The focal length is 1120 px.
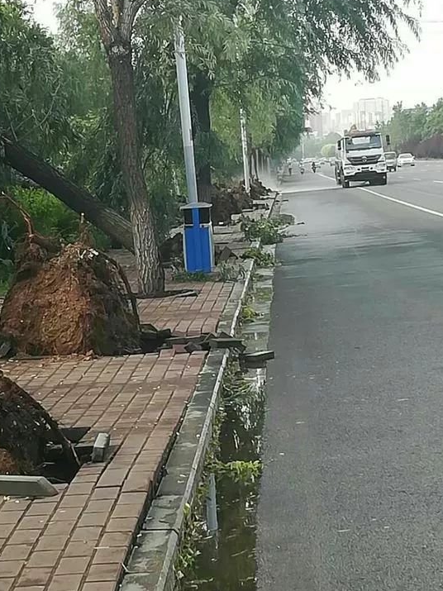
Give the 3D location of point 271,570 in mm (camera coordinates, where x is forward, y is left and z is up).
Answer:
(5292, -239, -1314)

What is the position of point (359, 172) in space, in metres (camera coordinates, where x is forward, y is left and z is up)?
(60.71, -7.42, 6.64)

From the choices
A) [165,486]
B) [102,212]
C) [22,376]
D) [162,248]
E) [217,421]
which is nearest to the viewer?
[165,486]

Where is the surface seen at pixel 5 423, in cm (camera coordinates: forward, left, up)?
(694, 135, -80)

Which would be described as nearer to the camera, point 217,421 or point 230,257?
point 217,421

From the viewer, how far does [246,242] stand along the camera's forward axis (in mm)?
26802

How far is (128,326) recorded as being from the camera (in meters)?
11.7

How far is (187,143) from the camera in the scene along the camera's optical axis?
19.0 metres

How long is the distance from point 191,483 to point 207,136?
61.5ft

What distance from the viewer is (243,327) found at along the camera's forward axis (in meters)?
13.7

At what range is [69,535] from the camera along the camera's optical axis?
5430 millimetres

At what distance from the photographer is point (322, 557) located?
540 centimetres

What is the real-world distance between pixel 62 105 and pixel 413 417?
38.7 ft

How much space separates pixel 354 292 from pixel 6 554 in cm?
1134

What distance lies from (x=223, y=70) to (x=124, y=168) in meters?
8.08

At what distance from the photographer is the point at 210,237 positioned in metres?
18.7

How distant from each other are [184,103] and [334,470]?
12.6 metres

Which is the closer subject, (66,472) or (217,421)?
(66,472)

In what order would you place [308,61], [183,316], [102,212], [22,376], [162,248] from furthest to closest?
[308,61] → [162,248] → [102,212] → [183,316] → [22,376]

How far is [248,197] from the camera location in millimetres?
43228

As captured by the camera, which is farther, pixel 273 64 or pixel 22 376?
pixel 273 64

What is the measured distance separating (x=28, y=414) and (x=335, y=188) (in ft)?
195

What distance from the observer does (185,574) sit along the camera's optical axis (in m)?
5.33
